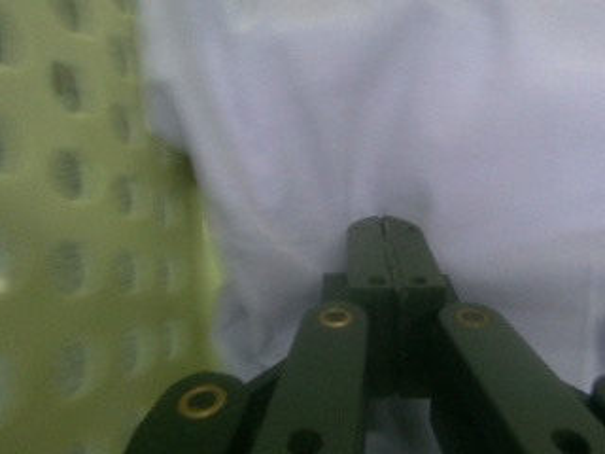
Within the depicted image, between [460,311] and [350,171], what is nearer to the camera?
[460,311]

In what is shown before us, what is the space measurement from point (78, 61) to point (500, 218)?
3.64 inches

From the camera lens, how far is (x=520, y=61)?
0.092 meters

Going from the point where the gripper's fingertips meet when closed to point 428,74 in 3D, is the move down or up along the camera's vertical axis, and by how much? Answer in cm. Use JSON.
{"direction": "up", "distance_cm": 4.3}

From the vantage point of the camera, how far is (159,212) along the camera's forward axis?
98 mm

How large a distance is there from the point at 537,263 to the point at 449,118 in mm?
41

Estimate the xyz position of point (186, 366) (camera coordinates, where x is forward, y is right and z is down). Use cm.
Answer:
(8.9, -2.4, 2.9)

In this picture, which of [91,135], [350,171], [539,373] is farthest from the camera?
[350,171]

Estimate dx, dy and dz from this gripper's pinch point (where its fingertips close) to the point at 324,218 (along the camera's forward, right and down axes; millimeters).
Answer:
(-14, -15, -9)

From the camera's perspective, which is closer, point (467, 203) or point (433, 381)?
point (433, 381)

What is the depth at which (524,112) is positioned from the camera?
9.2cm

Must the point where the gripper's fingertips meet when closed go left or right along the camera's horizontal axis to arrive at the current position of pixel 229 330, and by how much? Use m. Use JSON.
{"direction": "left", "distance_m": 0.037}

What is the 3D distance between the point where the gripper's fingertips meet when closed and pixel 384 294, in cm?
3.7

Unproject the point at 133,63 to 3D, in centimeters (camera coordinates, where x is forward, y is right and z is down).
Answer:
(9.5, -3.7, -3.6)

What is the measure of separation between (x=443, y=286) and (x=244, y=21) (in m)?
0.071

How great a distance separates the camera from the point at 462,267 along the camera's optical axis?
9.5 centimetres

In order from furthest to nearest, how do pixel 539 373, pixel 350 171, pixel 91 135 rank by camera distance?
1. pixel 350 171
2. pixel 91 135
3. pixel 539 373

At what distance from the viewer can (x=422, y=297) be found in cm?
7.4

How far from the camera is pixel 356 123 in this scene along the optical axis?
3.76 inches

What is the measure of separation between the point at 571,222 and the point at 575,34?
0.045 m

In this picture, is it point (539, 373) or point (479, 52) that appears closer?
point (539, 373)

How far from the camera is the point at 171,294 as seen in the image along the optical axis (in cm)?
9.9

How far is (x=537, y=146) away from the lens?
0.092 metres

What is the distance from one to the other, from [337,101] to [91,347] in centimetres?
6.9

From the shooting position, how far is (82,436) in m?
0.065

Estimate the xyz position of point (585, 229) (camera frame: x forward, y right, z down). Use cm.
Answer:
(9.2, 6.7, 0.1)
